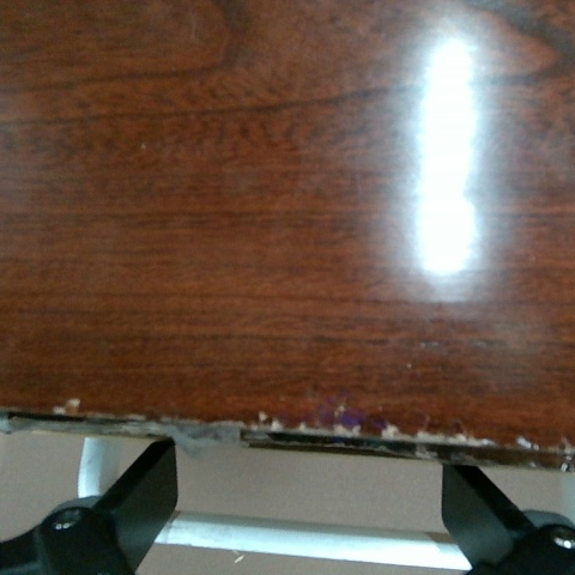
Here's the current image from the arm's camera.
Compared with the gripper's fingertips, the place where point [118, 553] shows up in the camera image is lower.
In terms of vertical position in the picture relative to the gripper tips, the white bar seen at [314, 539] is further down.
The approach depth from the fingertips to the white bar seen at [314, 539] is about 1.7 cm.
